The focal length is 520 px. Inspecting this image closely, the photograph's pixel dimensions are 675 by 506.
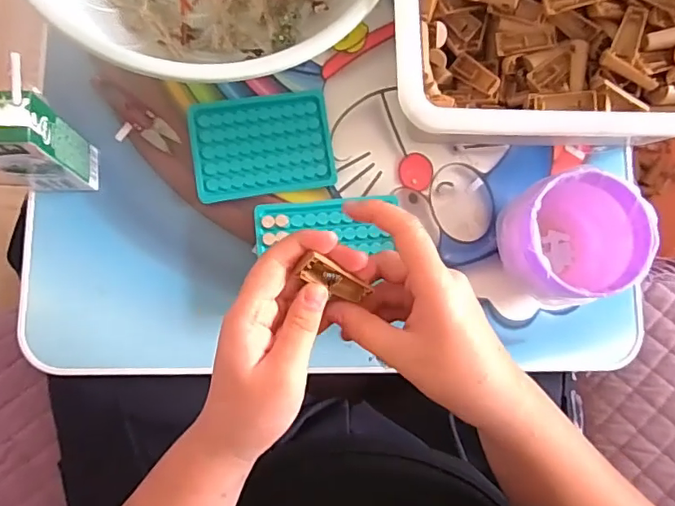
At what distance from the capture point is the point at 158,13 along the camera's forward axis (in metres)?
0.499

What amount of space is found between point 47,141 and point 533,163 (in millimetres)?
434

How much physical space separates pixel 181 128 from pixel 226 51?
85mm

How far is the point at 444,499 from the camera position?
1.299 ft

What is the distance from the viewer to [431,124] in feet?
1.330

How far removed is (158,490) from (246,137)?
0.315m

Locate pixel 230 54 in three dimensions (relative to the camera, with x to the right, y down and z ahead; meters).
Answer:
(-0.102, -0.190, 0.497)

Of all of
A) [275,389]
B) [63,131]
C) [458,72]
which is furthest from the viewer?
[458,72]

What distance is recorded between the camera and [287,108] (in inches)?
19.87

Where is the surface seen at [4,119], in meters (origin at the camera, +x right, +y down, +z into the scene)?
(-0.227, -0.091, 0.355)

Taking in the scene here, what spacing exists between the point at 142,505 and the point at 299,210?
0.262m

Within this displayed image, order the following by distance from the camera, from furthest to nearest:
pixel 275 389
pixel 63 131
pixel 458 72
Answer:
pixel 458 72 > pixel 63 131 > pixel 275 389

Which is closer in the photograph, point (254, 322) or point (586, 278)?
point (254, 322)

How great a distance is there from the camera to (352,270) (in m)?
0.304

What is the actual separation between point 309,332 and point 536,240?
23.2 centimetres

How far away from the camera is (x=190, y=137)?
0.491 metres

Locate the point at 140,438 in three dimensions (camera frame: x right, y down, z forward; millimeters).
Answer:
(-169, 159, 446)

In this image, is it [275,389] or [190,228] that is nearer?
[275,389]

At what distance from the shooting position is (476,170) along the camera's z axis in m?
0.527

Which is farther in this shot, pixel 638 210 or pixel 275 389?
pixel 638 210

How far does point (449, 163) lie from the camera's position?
52.5 centimetres

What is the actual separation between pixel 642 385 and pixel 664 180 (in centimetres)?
45.6

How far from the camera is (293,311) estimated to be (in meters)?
0.298
